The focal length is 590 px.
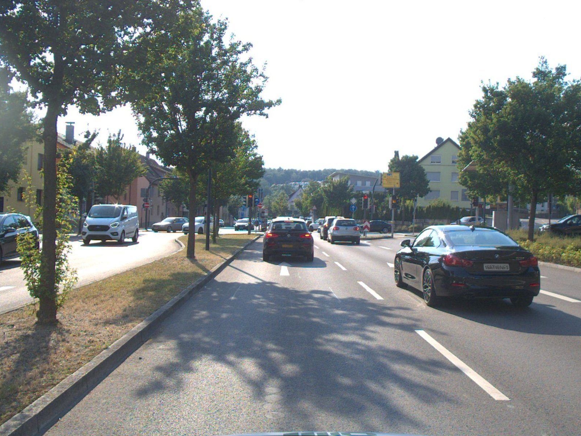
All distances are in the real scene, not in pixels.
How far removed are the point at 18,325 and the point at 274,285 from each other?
6.47 metres

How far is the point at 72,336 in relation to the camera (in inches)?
263

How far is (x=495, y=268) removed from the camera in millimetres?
9292

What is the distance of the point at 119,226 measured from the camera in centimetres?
3008

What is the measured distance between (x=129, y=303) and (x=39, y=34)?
15.1 ft

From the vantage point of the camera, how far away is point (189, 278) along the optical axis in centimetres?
1287

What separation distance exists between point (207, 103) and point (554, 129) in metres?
15.9

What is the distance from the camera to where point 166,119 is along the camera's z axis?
16524 millimetres

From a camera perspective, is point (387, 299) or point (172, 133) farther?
point (172, 133)

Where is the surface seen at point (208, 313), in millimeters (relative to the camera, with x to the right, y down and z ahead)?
(-1284, 1430, 9203)

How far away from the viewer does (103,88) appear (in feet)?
25.0

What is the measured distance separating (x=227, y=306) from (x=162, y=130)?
832cm

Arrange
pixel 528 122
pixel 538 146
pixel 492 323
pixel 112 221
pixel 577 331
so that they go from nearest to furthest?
pixel 577 331 < pixel 492 323 < pixel 538 146 < pixel 528 122 < pixel 112 221

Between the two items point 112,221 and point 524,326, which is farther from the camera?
point 112,221

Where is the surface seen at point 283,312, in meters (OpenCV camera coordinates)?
(-0.12, 1.45, 9.49)

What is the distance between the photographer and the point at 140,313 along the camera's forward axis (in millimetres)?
8288

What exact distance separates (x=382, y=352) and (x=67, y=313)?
14.4 feet

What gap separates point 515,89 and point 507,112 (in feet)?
4.07

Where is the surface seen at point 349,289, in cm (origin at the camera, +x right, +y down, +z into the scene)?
(125, 143, 1238)

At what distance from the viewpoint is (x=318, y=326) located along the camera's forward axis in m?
8.36

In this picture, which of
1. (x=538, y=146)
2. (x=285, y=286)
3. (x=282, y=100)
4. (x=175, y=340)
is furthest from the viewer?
(x=538, y=146)

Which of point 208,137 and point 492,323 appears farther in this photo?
point 208,137

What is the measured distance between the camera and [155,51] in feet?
23.4
